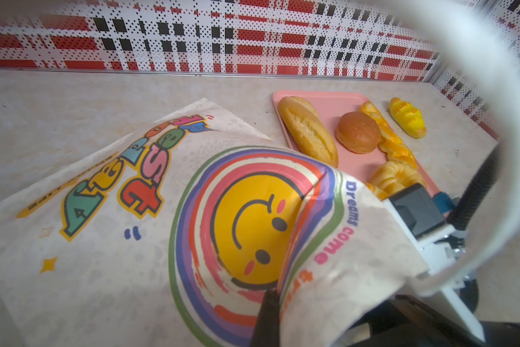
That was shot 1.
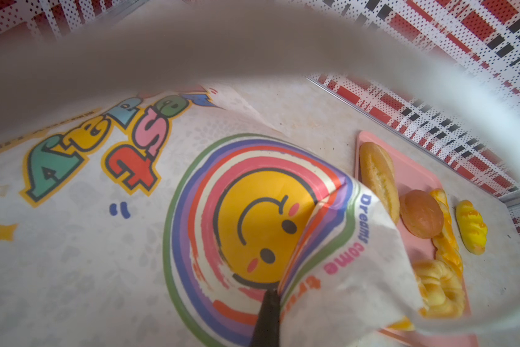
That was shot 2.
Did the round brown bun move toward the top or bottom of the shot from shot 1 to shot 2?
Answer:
Bottom.
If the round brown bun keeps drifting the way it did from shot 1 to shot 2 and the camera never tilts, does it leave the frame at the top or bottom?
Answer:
Bottom.
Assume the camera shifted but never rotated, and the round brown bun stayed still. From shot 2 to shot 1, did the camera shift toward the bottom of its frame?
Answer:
Yes.
